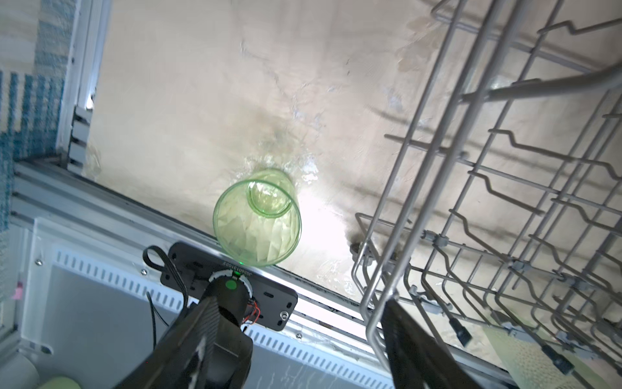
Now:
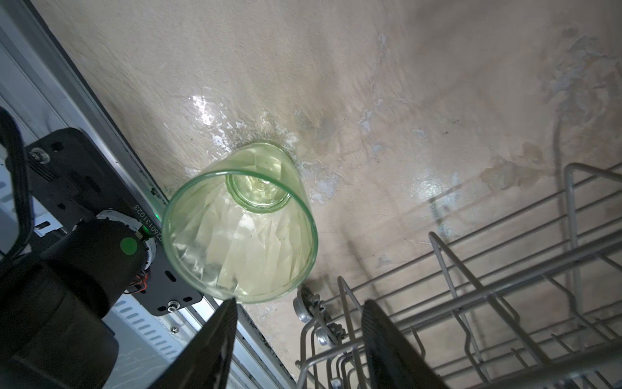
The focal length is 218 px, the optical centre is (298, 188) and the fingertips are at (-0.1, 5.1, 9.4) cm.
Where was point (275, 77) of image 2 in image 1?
[236, 137]
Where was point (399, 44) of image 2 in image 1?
[278, 62]
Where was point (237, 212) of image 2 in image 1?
[270, 222]
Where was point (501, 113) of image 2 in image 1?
[371, 29]
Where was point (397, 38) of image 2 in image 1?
[274, 61]
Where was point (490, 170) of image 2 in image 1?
[402, 61]
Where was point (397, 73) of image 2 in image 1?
[290, 75]
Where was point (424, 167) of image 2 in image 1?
[356, 102]
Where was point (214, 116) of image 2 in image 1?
[225, 182]
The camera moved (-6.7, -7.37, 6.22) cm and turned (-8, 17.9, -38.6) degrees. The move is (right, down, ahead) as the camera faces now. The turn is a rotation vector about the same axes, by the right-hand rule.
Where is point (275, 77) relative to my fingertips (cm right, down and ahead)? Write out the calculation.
Same point in image 1: (236, 137)
Lens distortion: small
Without the rotation = (236, 137) rotated by (8, -17.9, 38.6) degrees = (220, 39)
Parallax in x = 220 − 275 = -55 px
Pixels from centre = 220 − 298 = -78 px
Depth = (focal length × move right − pixels from centre × move ahead) ÷ parallax = (218 × (-6.7) − (-78) × 6.22) ÷ (-55) = (-1460.6 − (-485.16)) ÷ (-55) = -975.44 ÷ (-55) = 17.7 cm
Right of the camera ≈ -1.8 cm
Down from the camera ≈ -8.4 cm
From the fingertips = (right, down, depth) − fingertips = (-1.8, -8.4, 17.7) − (-0.1, 5.1, 9.4) = (-1.7, -13.5, 8.3) cm
Would closing now pinch that exact spot? no
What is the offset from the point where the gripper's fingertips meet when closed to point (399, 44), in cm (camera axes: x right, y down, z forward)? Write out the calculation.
Same point in image 1: (278, 62)
Lens distortion: small, but non-square pixels can throw off triangulation
Estimated depth ≈ 16.2 cm
Right of the camera ≈ 7.6 cm
Down from the camera ≈ -10.0 cm
From the fingertips = (right, down, depth) − fingertips = (7.6, -10.0, 16.2) − (-0.1, 5.1, 9.4) = (7.7, -15.1, 6.8) cm
Would closing now pinch that exact spot? no
